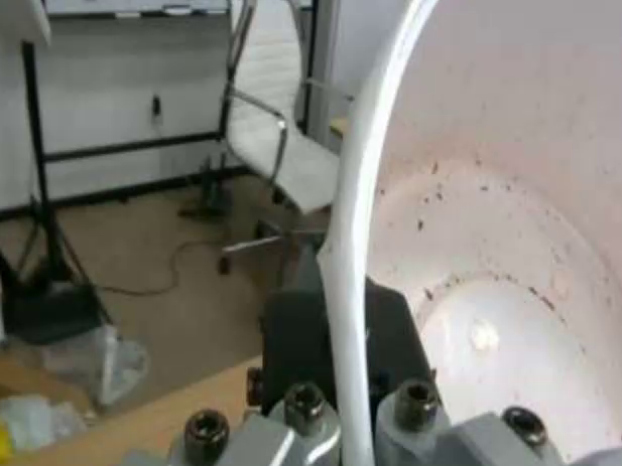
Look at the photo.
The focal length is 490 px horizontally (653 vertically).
distance from camera to the spot at (x=306, y=151): 243 centimeters
the spot at (x=80, y=38) depth estimate: 247 centimeters
the spot at (x=483, y=160) distance from lens: 23 centimeters
depth order the spot at (x=241, y=308) vs the spot at (x=168, y=145) - farther: the spot at (x=168, y=145)
